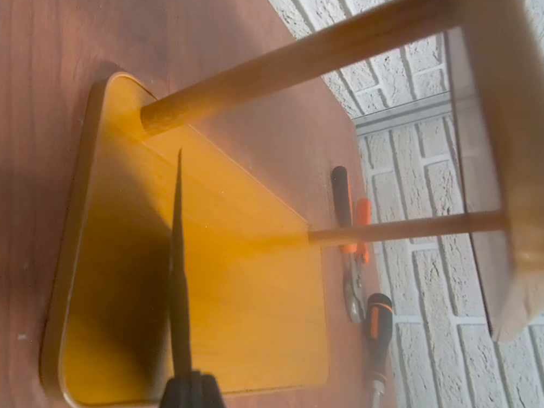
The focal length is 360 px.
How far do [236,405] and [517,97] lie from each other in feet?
0.674

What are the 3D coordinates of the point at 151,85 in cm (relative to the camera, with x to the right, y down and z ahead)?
(-6.9, -6.3, 19.5)

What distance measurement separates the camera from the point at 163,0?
0.217 metres

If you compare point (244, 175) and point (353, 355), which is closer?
point (244, 175)

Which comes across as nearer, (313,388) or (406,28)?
(406,28)

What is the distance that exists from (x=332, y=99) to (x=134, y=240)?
0.521 metres

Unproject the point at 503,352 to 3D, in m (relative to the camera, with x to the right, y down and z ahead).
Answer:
(0.352, 0.216, 0.686)

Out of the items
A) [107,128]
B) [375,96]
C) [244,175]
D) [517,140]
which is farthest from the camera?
[375,96]

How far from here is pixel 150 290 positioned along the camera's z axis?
161mm

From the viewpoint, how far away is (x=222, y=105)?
0.154 m

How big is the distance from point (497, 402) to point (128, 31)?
75.1 centimetres

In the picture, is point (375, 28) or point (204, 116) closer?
point (375, 28)

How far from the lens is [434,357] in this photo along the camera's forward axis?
720mm

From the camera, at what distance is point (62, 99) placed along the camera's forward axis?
138 millimetres

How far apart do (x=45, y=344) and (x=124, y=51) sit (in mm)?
136

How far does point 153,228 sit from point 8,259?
0.218 feet

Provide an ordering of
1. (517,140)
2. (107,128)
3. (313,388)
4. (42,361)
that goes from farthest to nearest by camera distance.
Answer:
1. (313,388)
2. (107,128)
3. (42,361)
4. (517,140)

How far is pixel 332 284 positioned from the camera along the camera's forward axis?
0.442 metres

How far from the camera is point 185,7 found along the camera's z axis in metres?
0.240

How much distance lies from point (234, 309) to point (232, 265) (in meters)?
0.024

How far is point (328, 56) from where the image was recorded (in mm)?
133

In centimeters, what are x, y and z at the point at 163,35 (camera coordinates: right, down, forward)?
(-6.8, -9.8, 21.2)

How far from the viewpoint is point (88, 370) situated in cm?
12.5
